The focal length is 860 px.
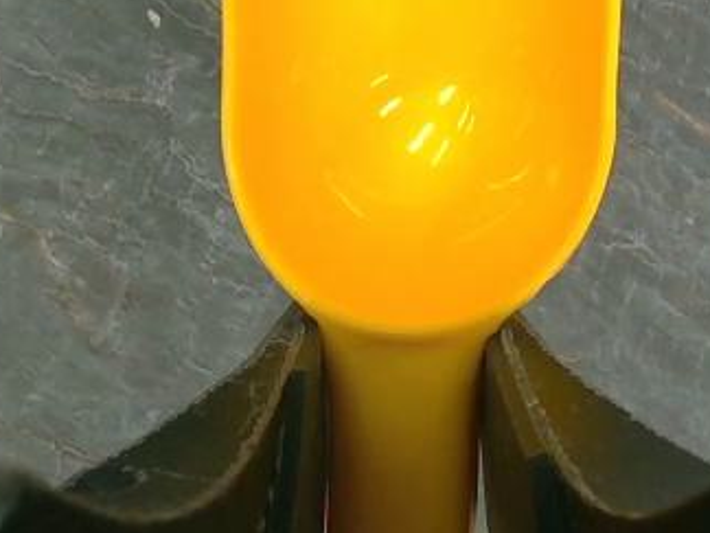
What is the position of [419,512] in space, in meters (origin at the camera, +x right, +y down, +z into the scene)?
(0.010, 0.036, 0.131)

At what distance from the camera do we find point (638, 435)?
0.286 ft

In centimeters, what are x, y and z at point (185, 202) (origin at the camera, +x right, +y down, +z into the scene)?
(-6.9, -2.7, 35.8)

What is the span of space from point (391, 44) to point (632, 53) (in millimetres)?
380

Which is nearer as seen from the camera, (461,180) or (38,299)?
(461,180)

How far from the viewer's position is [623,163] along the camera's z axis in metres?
0.45

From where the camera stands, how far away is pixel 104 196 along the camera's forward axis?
345 millimetres

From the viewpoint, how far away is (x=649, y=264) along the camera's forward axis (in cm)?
44.9

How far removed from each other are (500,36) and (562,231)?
0.098 feet

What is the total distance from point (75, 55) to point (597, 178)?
278 mm

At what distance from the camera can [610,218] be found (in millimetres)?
442

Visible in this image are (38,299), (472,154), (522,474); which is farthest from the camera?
(38,299)

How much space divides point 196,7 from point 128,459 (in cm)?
31.5

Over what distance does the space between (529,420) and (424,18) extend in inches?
2.41

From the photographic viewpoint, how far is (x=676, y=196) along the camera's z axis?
463mm

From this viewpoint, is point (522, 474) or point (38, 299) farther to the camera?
point (38, 299)

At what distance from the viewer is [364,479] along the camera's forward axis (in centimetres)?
13.0

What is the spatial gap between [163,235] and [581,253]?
8.22 inches

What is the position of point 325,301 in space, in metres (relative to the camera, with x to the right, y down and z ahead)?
(-0.004, 0.005, 0.126)

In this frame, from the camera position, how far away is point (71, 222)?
1.113 feet

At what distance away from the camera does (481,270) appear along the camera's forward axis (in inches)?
4.81

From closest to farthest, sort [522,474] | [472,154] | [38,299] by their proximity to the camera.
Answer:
1. [522,474]
2. [472,154]
3. [38,299]

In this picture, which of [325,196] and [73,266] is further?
[73,266]
